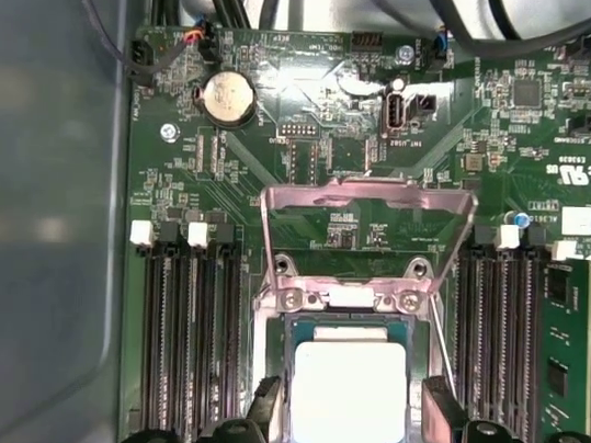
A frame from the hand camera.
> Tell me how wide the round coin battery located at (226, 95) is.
0.9 inches.
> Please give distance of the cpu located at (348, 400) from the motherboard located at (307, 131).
4.2 inches.
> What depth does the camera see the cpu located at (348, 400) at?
6.5 inches.
